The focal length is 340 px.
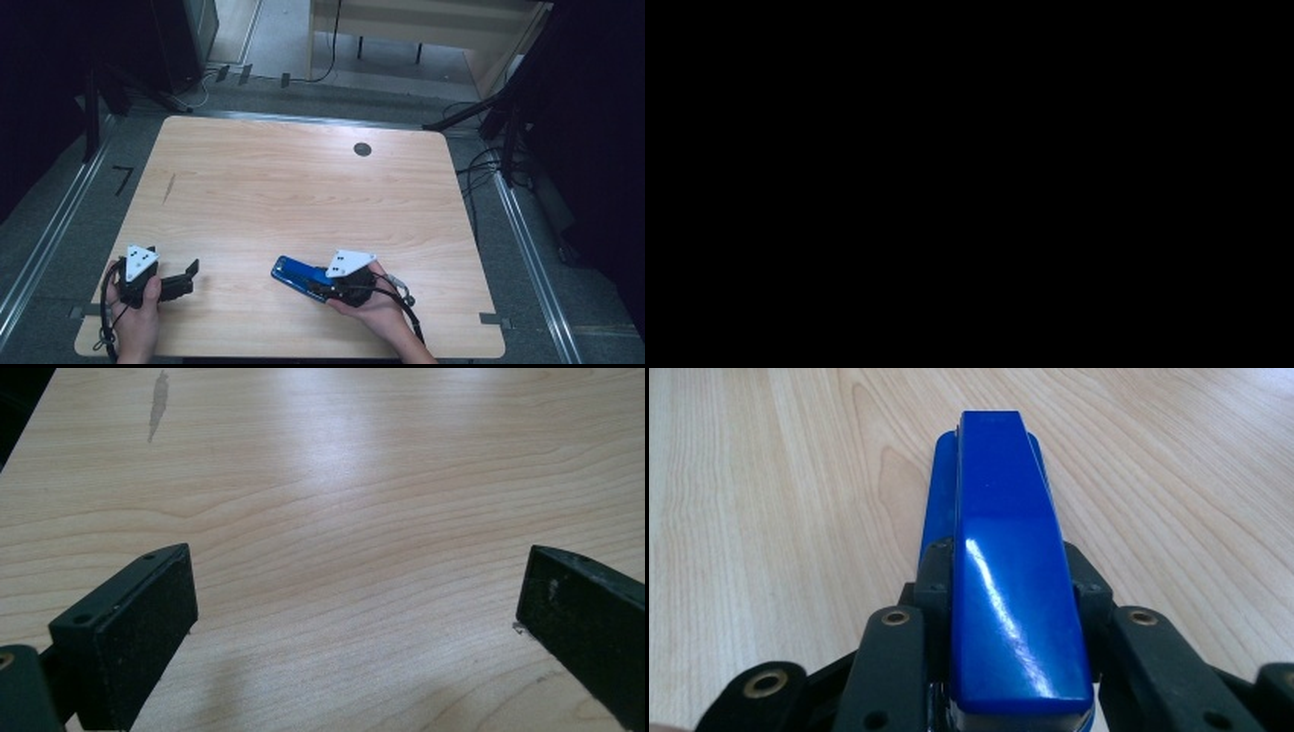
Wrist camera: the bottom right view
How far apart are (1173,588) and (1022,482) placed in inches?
3.11

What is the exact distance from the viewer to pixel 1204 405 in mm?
186

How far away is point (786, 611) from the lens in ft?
0.409

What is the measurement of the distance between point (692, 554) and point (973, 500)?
0.125m

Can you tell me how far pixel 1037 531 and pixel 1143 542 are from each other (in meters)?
0.078

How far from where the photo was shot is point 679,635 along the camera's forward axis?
4.74 inches

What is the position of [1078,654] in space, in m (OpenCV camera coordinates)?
(0.021, 0.021, 0.065)

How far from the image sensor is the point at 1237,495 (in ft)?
0.502

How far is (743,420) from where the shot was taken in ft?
0.590

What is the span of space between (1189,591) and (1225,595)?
13 mm

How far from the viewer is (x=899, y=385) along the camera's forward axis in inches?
7.69

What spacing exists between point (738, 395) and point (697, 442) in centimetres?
3.9

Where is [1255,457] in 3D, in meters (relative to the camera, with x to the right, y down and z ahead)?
(0.142, -0.046, 0.166)

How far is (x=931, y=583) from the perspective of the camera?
0.078m

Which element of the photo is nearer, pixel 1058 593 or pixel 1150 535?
pixel 1058 593

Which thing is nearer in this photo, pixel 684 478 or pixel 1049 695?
pixel 1049 695

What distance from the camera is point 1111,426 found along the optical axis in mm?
177

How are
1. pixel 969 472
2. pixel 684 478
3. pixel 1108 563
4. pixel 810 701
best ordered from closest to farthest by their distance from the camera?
pixel 810 701, pixel 969 472, pixel 1108 563, pixel 684 478

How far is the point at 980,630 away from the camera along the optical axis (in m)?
0.069

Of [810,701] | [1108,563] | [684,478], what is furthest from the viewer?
[684,478]

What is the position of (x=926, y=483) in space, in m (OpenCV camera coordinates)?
(-0.021, -0.031, 0.156)

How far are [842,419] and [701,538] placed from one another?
8.9 cm
